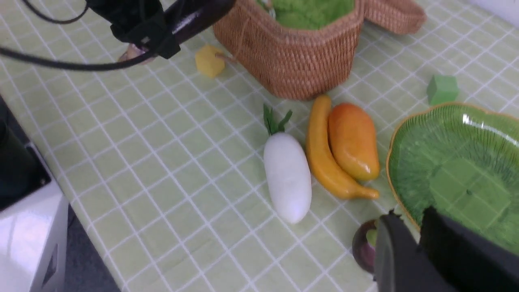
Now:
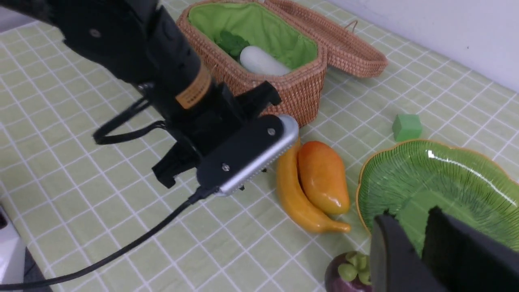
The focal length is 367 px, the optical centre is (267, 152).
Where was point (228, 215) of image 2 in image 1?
[258, 178]
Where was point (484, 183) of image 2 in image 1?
[518, 151]
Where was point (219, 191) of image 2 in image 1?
moved
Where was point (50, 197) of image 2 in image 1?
[90, 155]
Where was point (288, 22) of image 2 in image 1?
out of view
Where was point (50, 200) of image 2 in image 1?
[90, 158]
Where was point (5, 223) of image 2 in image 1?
[49, 180]
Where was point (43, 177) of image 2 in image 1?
[82, 135]
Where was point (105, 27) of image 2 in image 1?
moved
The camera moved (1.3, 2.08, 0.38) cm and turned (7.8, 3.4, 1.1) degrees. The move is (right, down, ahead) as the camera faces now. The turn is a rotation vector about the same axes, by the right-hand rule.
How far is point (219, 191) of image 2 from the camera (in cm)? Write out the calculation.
Match in image 1: it moved, so can't triangulate
Estimated depth ≈ 29.7 cm
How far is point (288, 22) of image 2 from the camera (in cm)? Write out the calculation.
Match in image 1: out of view, so can't triangulate
Estimated depth ≈ 62.9 cm
